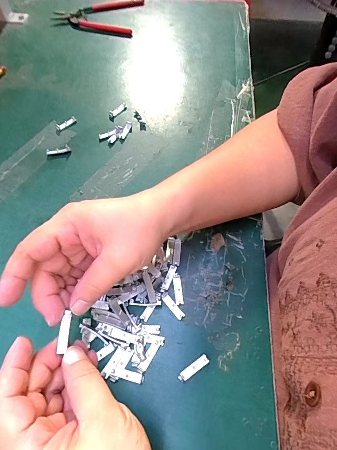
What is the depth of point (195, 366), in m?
0.238
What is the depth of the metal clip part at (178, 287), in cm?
27.2
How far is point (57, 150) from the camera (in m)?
0.357
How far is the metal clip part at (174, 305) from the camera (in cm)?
26.5
